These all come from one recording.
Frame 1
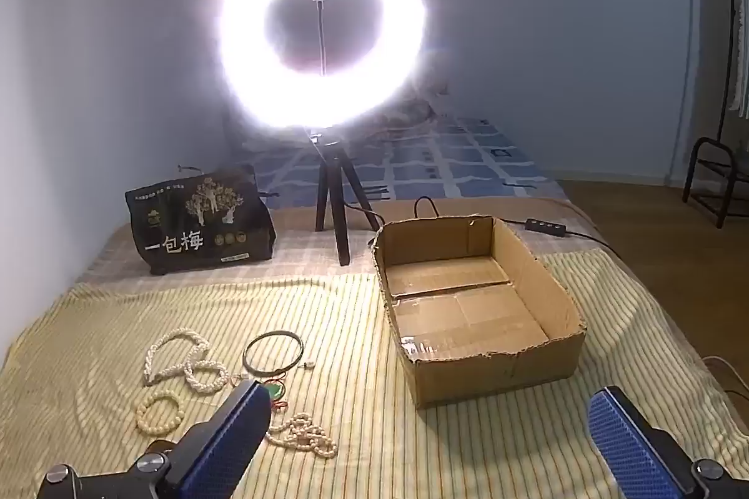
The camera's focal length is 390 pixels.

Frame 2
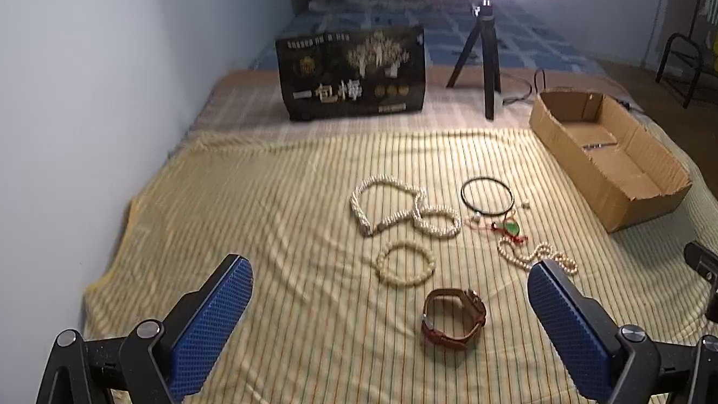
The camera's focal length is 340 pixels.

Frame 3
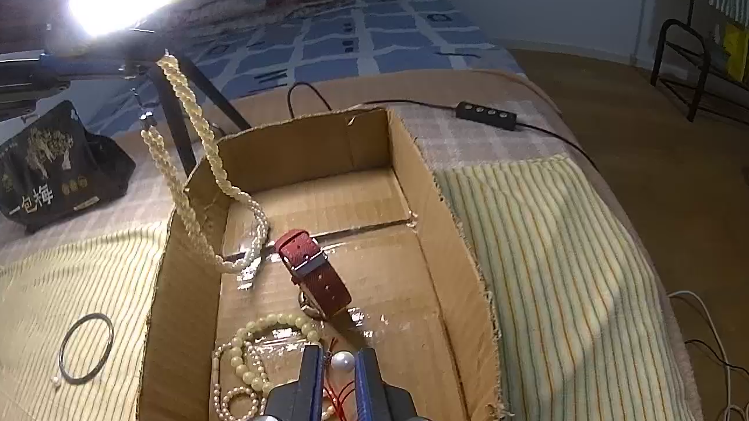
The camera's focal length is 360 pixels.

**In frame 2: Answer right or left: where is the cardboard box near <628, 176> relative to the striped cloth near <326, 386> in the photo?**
right

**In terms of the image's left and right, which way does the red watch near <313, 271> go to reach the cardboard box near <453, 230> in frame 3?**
right

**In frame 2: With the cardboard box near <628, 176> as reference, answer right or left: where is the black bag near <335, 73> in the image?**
left

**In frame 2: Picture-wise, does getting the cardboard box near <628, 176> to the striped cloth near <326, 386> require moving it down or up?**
down

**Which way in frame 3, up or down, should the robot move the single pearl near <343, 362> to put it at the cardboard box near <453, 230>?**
up

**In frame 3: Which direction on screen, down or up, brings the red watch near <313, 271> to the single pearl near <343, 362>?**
down

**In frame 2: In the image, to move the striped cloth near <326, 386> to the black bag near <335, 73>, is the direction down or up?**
up

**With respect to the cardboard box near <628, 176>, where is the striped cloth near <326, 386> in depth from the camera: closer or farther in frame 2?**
closer

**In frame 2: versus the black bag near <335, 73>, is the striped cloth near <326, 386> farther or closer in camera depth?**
closer

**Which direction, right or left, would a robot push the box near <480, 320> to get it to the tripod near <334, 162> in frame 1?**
left

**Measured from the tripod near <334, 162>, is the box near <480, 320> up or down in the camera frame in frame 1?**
down

